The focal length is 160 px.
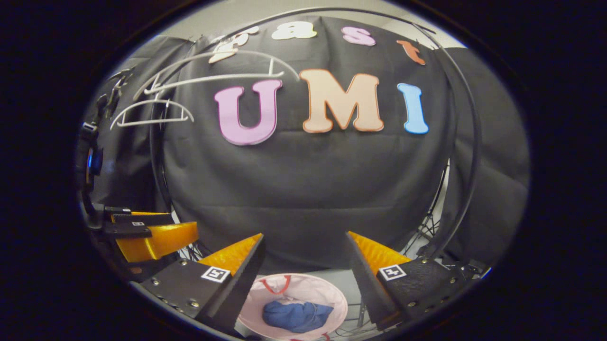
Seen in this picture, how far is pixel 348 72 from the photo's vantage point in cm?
49.9

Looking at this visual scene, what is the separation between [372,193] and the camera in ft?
2.07

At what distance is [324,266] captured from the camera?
33.49 inches

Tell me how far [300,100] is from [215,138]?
1.275ft

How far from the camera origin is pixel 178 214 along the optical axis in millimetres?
541

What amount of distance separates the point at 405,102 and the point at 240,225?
40.58 inches

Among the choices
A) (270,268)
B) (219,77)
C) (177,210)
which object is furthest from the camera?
(270,268)

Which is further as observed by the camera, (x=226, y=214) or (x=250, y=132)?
(x=226, y=214)

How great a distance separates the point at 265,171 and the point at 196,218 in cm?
46.7

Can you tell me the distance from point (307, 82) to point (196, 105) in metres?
0.49

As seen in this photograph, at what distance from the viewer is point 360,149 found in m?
0.58

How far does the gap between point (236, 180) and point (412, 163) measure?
0.82m

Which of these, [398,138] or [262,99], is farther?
[398,138]

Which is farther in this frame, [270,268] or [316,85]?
[270,268]

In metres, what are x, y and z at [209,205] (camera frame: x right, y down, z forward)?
(-0.447, 0.165, 0.602)

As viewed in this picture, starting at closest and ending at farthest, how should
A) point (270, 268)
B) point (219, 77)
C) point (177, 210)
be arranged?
point (219, 77), point (177, 210), point (270, 268)

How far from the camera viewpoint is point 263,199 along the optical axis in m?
0.61

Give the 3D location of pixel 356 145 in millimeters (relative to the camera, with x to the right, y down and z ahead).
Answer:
(206, -129, 571)

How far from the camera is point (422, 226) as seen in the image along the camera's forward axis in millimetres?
1021

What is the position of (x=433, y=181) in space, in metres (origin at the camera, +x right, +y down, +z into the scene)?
(0.768, 0.046, 0.664)

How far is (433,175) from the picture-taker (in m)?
0.64

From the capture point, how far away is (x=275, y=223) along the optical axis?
641 mm

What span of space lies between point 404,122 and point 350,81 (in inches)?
12.69
